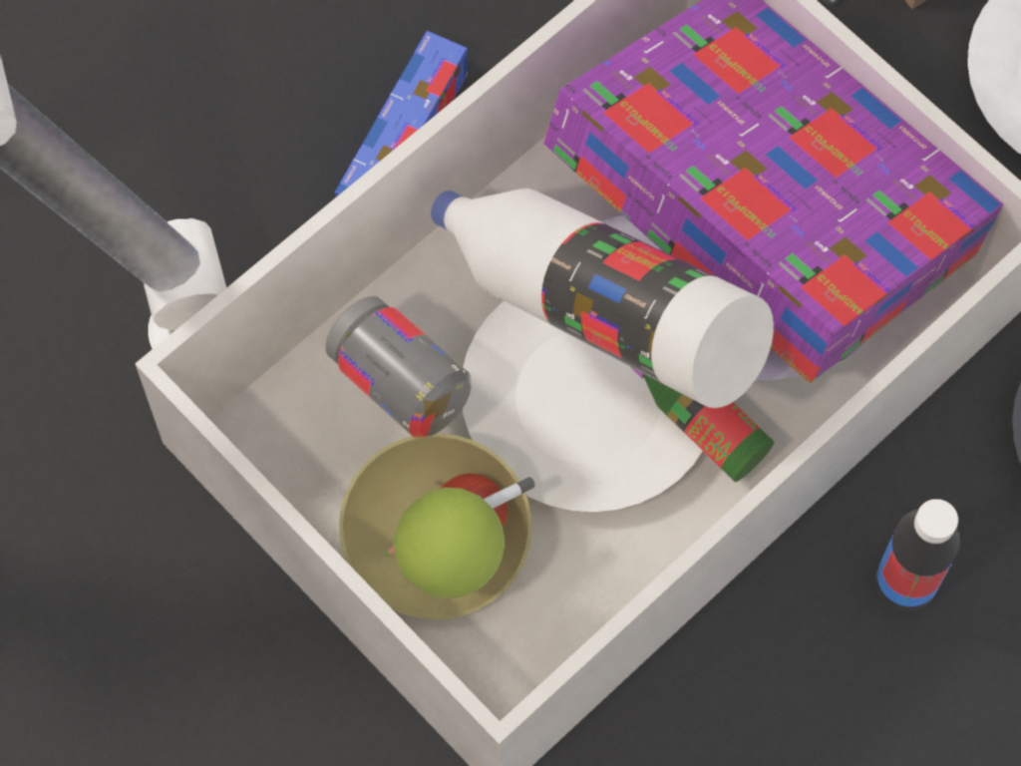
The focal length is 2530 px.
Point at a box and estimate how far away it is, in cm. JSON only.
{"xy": [772, 175], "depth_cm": 195.8}
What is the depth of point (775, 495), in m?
1.891
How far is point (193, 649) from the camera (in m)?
2.000
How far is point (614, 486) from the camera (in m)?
2.035
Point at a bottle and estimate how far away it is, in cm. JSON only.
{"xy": [714, 429], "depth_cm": 200.0}
